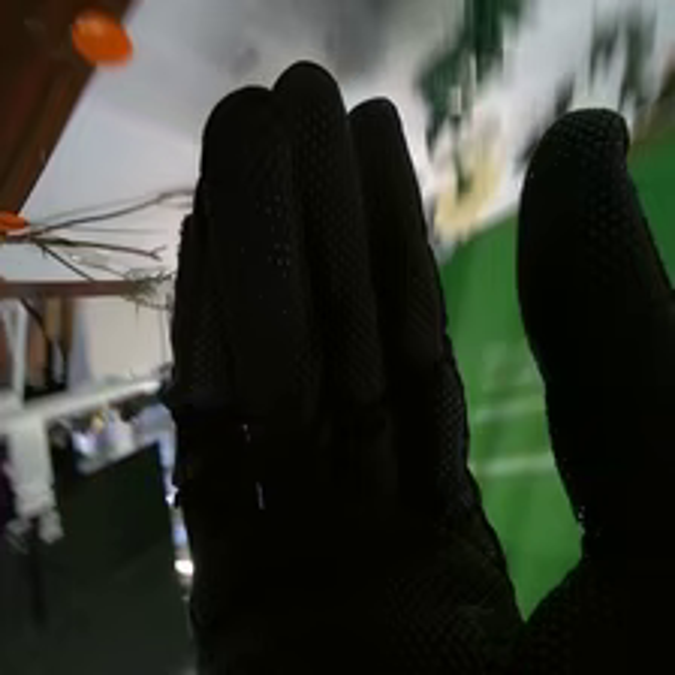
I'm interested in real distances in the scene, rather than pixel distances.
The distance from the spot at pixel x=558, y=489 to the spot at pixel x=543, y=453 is 0.3 feet.
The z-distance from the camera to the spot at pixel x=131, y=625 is 2.8 feet.
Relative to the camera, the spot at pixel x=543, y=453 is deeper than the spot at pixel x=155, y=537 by 0.9 feet.
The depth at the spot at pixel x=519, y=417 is 4.1 feet.
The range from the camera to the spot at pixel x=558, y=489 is 4.0 feet.
